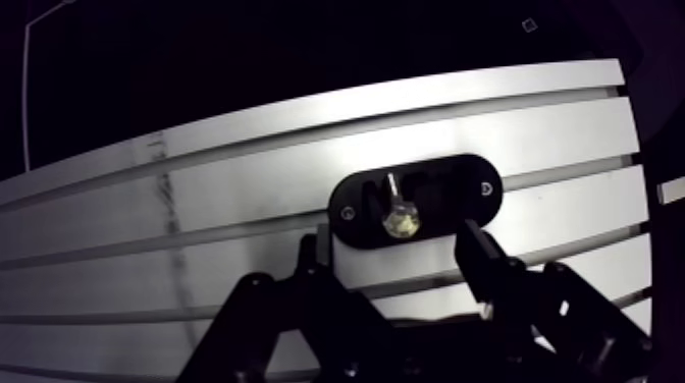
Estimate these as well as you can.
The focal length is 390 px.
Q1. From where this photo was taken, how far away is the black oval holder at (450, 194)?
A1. 21.3 cm

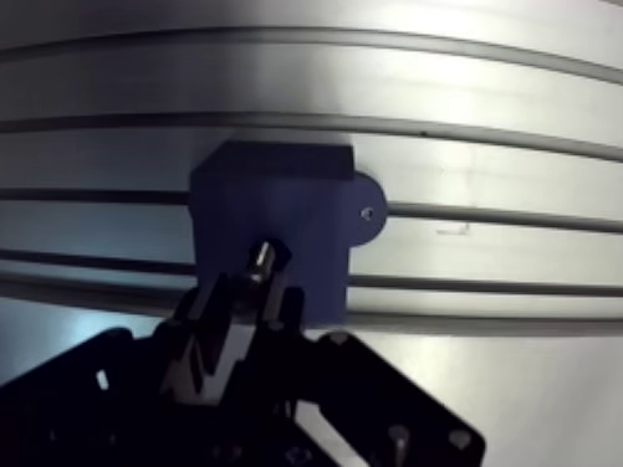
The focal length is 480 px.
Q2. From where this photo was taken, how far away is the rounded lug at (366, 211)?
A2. 27.6 cm

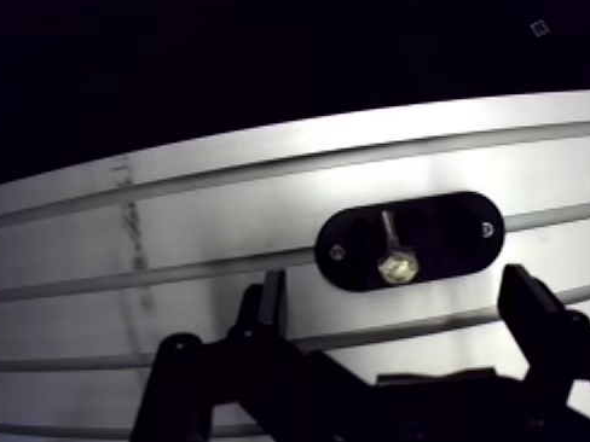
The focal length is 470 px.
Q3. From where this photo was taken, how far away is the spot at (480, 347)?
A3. 24.5 cm

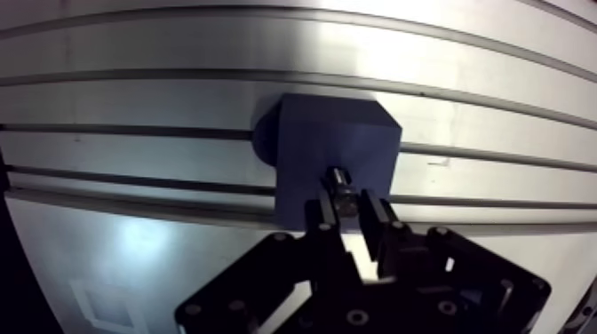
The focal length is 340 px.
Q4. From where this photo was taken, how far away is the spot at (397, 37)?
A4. 23.8 cm

